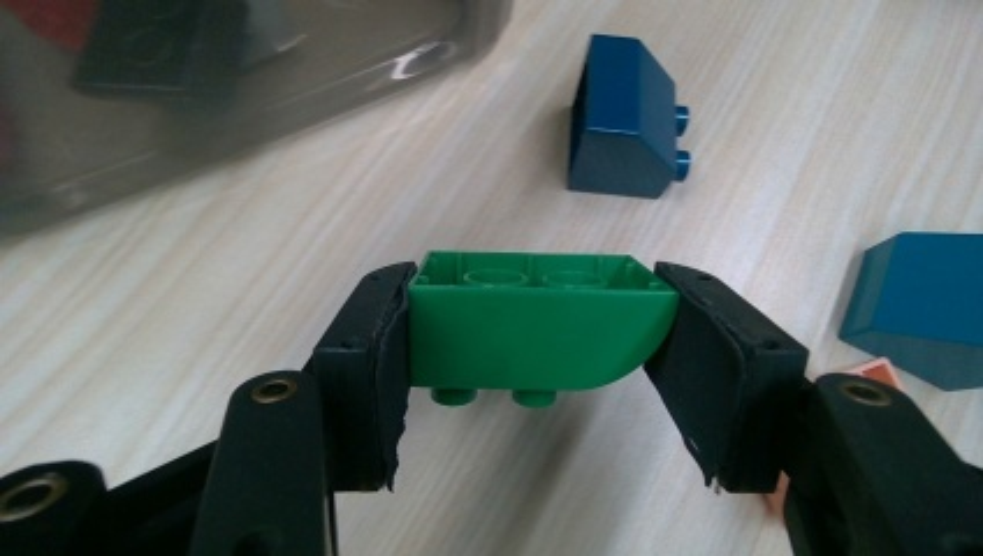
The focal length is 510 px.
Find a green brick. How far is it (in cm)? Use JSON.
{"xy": [527, 323], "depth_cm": 8.1}
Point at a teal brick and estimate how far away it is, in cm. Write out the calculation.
Location: (921, 304)
Endpoints: (911, 232), (911, 371)
Apparent span = 371 - 232 = 139 px
Physical span ~ 3.8 cm
Depth = focal length * physical span / apparent span = 510 * 3.8 / 139 = 13.9 cm
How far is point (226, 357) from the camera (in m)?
0.14
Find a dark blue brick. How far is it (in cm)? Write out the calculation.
Location: (624, 114)
Endpoints: (627, 194), (636, 39)
Apparent span = sqrt((636 - 627)**2 + (194 - 39)**2) = 155 px
Physical span ~ 4.3 cm
Depth = focal length * physical span / apparent span = 510 * 4.3 / 155 = 14.1 cm
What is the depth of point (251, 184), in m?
0.16
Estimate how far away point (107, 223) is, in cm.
15.2
